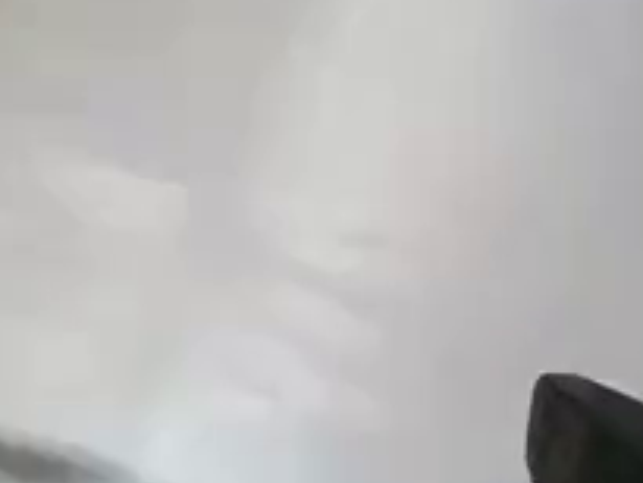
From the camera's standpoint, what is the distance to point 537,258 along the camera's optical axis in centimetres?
33.4

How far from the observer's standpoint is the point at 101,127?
1.156ft

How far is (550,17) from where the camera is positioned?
378 mm

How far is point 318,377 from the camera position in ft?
1.030

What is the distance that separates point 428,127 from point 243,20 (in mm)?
80

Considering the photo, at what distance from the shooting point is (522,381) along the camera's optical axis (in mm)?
316

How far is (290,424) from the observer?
1.006ft

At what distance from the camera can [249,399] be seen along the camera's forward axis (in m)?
0.310

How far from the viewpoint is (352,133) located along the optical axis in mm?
354

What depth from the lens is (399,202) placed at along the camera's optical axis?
0.342m

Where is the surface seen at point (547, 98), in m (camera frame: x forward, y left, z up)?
(0.362, -0.074, 0.048)

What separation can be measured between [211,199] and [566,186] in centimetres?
11.5

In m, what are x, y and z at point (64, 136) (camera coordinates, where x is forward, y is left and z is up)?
(0.351, 0.092, 0.037)

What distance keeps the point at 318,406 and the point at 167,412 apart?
0.045m

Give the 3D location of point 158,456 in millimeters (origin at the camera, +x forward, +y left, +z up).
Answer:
(300, 50, -64)
